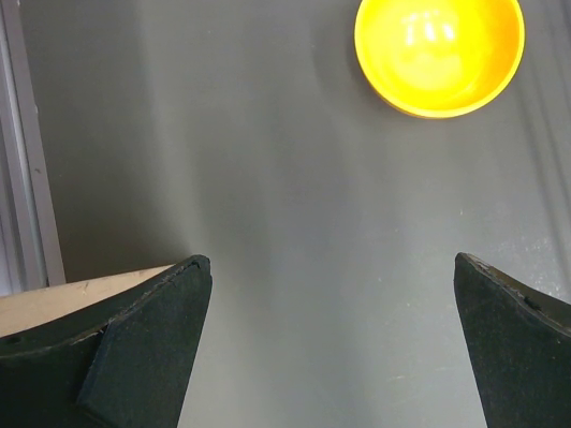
Straight-line range from the fingertips to the yellow-green bowl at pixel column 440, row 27: 9 inches.
